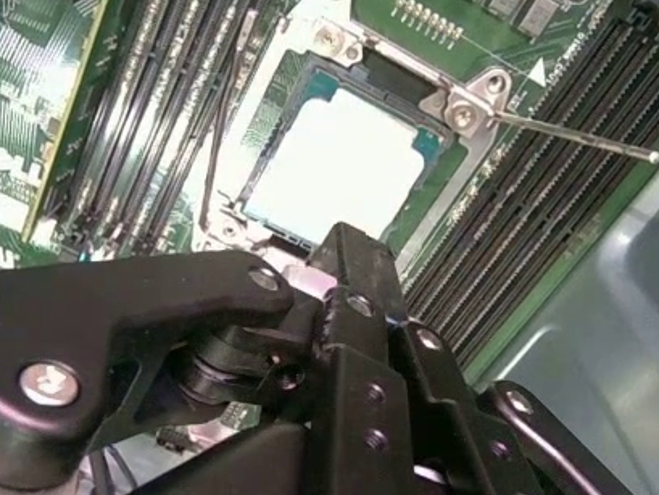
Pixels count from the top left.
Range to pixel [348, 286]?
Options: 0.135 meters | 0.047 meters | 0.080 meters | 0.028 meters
0.135 meters
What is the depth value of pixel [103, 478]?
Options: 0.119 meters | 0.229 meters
0.229 meters
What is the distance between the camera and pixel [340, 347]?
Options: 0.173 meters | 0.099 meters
0.099 meters
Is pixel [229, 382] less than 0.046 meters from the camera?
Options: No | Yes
No
